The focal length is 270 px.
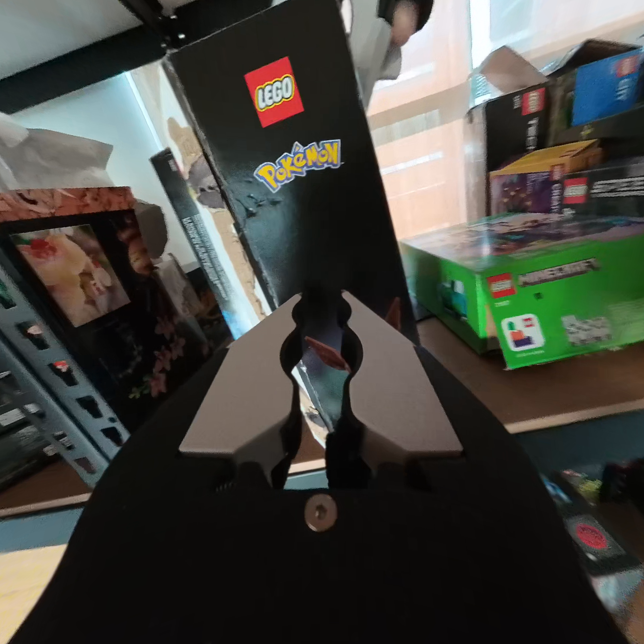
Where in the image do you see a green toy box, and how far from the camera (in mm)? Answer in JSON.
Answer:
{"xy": [561, 296], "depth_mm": 235}

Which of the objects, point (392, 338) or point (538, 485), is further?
point (392, 338)

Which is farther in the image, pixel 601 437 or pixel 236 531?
pixel 601 437

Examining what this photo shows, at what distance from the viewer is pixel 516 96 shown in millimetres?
440

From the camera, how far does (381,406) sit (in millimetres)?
73

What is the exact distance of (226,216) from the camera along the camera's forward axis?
167 millimetres

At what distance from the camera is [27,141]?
0.858 ft

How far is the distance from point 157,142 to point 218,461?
85.2 centimetres

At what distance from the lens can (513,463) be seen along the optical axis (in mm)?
60

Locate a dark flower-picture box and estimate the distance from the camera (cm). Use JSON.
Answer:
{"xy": [74, 271], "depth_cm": 25.4}

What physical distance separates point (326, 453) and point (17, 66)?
0.962 metres

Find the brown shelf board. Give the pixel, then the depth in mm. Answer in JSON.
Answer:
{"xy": [491, 384], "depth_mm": 250}

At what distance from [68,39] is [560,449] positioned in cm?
99.9

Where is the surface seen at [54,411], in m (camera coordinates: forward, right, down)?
(0.210, -0.205, 0.068)

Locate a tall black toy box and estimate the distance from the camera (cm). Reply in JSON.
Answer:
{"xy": [297, 208], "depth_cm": 13.8}

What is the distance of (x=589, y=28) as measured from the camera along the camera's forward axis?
598mm

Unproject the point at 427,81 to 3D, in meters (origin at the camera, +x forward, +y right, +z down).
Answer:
(0.635, 0.246, -0.560)

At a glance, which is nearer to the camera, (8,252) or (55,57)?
(8,252)

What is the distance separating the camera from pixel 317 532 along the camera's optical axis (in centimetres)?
4.7

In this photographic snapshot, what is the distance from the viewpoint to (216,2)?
1.768ft

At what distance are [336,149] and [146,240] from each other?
0.947ft
